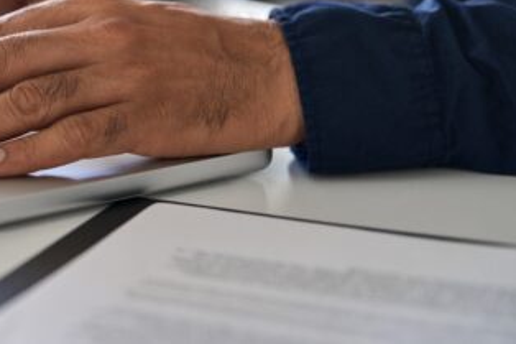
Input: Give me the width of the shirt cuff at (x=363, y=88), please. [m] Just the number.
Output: 0.084
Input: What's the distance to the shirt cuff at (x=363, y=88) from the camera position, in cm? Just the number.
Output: 107.1
